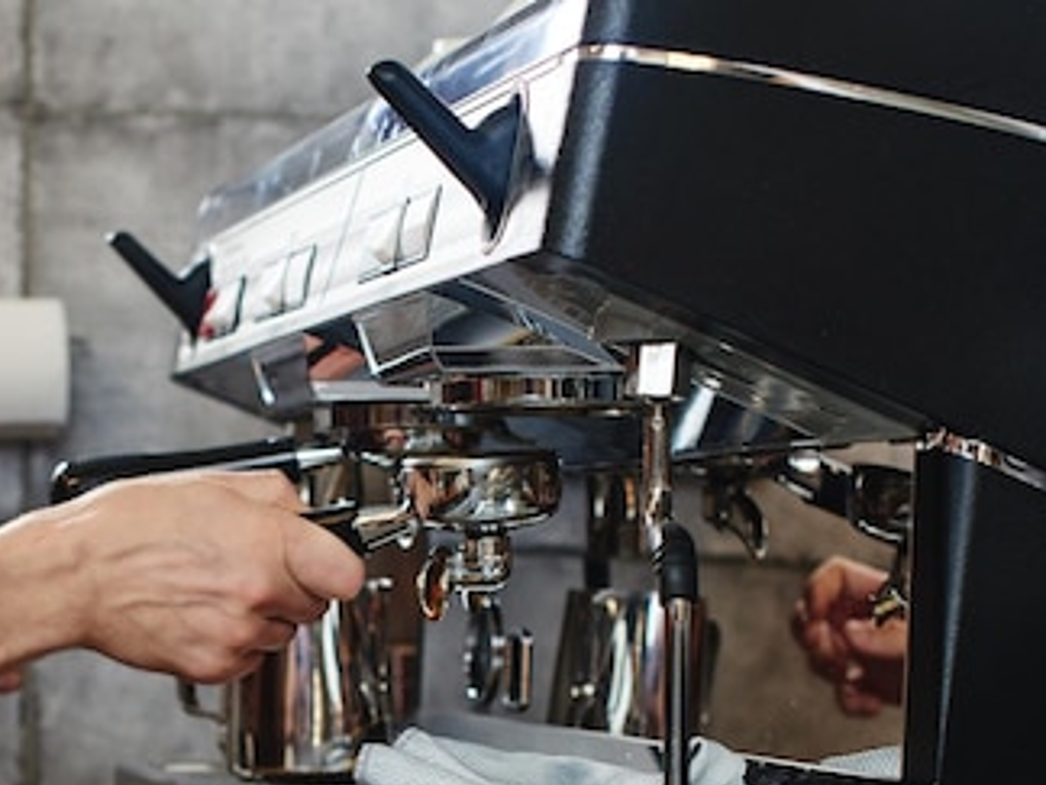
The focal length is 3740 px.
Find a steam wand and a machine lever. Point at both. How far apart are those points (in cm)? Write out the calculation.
Steam wand: pixel (669, 583), depth ≈ 190.9 cm
Machine lever: pixel (456, 137), depth ≈ 189.8 cm
Difference in the image plane ≈ 25.1 cm
Depth difference = 190.9 - 189.8 = 1.1 cm
Total distance = √(difference in the image plane² + depth difference²) = √(25.1² + 1.1²) = 25.1 cm
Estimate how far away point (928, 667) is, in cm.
189.6
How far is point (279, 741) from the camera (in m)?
2.655
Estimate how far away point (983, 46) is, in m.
1.882
